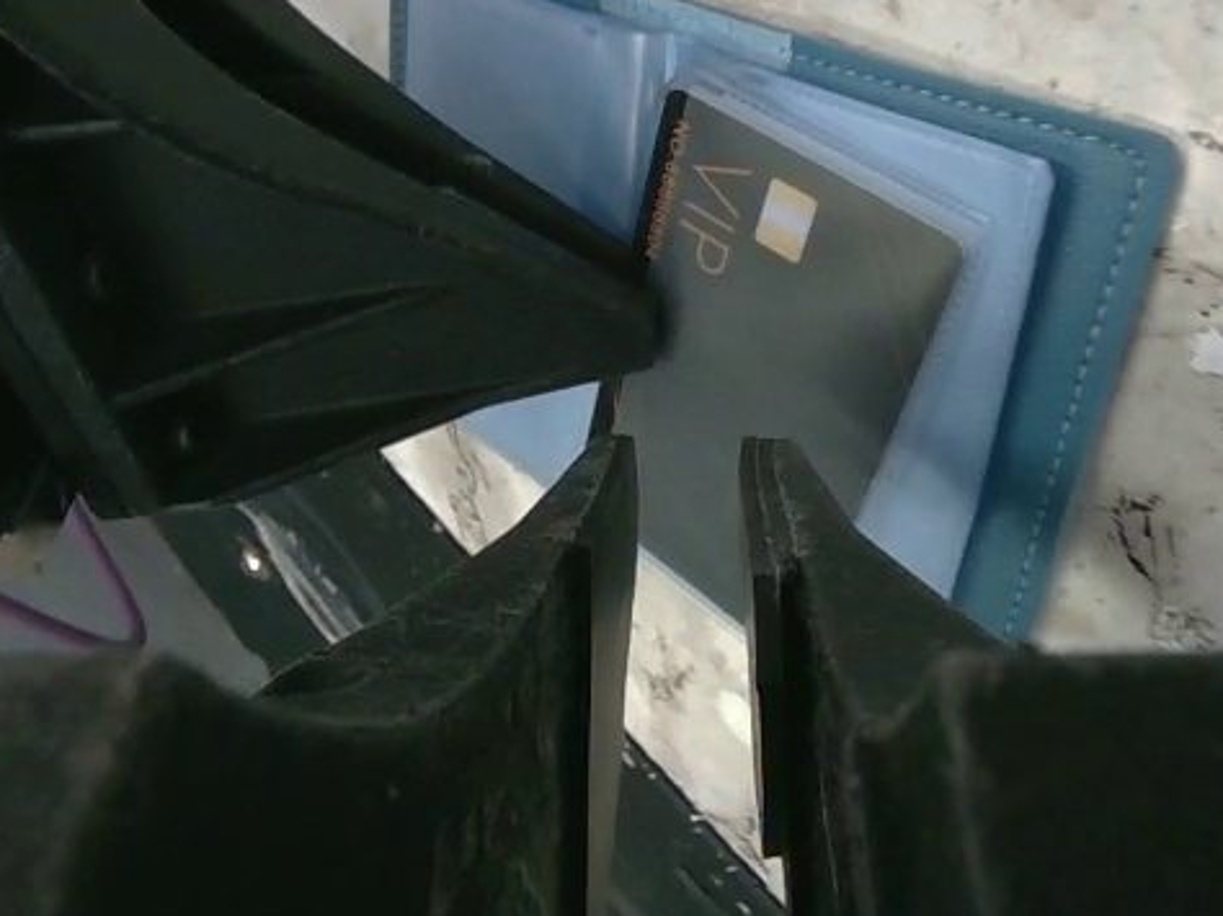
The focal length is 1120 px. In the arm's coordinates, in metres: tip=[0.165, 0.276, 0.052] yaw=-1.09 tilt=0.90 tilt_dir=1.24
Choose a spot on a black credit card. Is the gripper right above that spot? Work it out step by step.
Black credit card: pixel (801, 269)
Going straight down, the gripper lands at: (844, 387)
Error right in the picture ≈ -0.009 m
Error up in the picture ≈ 0.018 m
Picture right, in the arm's axes = (cos(yaw), sin(yaw)) = (cos(-1.09), sin(-1.09)) = (0.462, -0.887)
Picture up, in the arm's axes = (-sin(yaw), cos(yaw)) = (0.887, 0.462)
Move = error right × picture right + error up × picture up = -0.009 × (0.462, -0.887) + 0.018 × (0.887, 0.462) = (0.012, 0.016) m
New position = tip + move = (0.165, 0.276) + (0.012, 0.016) = (0.177, 0.292) m
Length of the move = √(0.012² + 0.016²) = 0.02000 m
Lined up (within 0.02 m)? 0.02000 ≥ 0.02, so no
